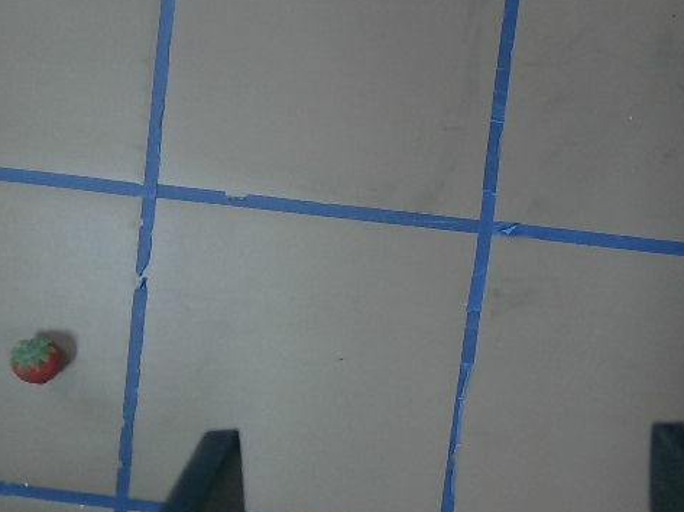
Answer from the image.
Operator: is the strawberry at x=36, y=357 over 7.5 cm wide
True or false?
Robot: False.
